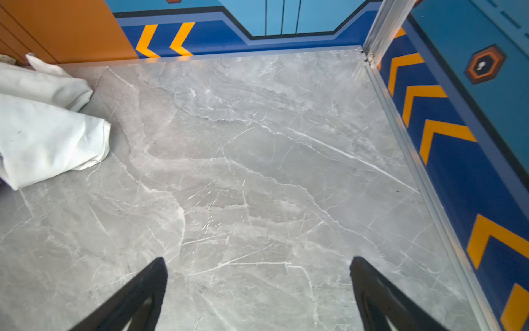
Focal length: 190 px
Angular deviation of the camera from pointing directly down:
25°
